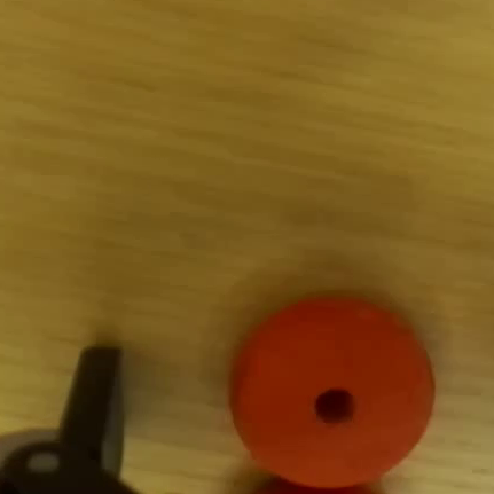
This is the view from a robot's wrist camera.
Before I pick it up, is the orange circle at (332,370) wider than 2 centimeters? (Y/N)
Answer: Y
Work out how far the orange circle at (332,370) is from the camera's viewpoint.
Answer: 15.0 centimeters
